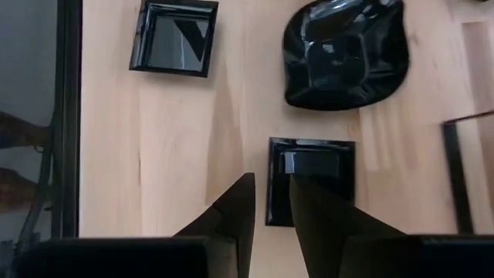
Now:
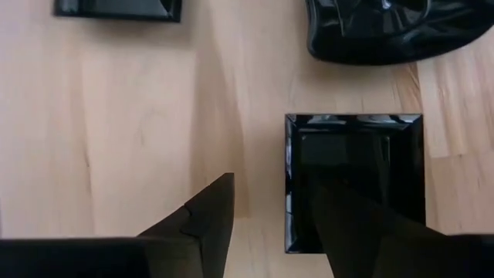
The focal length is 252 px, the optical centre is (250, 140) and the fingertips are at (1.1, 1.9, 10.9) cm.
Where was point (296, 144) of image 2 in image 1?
[275, 157]
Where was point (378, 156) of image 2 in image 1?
[331, 167]
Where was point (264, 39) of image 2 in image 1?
[260, 88]
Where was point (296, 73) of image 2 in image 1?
[280, 111]
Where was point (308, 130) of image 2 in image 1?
[283, 149]
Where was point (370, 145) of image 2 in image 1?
[325, 160]
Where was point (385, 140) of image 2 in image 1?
[336, 157]
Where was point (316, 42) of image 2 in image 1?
[290, 95]
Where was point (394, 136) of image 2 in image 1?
[341, 154]
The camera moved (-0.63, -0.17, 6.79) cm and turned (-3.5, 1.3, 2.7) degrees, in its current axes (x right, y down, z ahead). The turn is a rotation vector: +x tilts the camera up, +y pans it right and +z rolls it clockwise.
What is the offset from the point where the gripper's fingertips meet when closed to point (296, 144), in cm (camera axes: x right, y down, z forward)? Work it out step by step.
Match in image 1: (275, 157)
Lens distortion: small
With the camera's turn undone = (275, 157) rotated by (3.5, -1.3, -2.7) degrees = (270, 141)
Shift in x = 270 - 296 = -26 px
Pixels from centre = 270 - 250 = 20 px
Depth = (focal length * move right - pixels from centre * move ahead) / shift = (252 * (-0.63) - 20 * 6.79) / (-26) = (-158.76 - 135.8) / (-26) = -294.56 / (-26) = 11.3 cm
Right of the camera = (x - centre x) * depth / focal length = (296 - 250) * 11.3 / 252 = 2.1 cm
Down from the camera = (y - centre y) * depth / focal length = (144 - 140) * 11.3 / 252 = 0.2 cm
From the fingertips = (right, down, depth) - fingertips = (2.1, 0.2, 11.3) - (1.1, 1.9, 10.9) = (1.0, -1.7, 0.4) cm
Between the fingers? maybe
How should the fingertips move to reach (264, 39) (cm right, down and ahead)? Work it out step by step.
Match in image 1: (260, 88)
Lens distortion: small
With the camera's turn undone = (260, 88) rotated by (3.5, -1.3, -2.7) degrees = (252, 71)
Shift in y = 71 - 39 = 32 px
Pixels from centre = 71 - 140 = -69 px
Depth = (focal length * move down - pixels from centre * move ahead) / shift = (252 * (-0.17) - (-69) * 6.79) / 32 = (-42.84 - (-468.51)) / 32 = 425.67 / 32 = 13.3 cm
Right of the camera = (x - centre x) * depth / focal length = (264 - 250) * 13.3 / 252 = 0.7 cm
Down from the camera = (y - centre y) * depth / focal length = (39 - 140) * 13.3 / 252 = -5.3 cm
From the fingertips = (right, down, depth) - fingertips = (0.7, -5.3, 13.3) - (1.1, 1.9, 10.9) = (-0.4, -7.2, 2.4) cm
Between the fingers? no
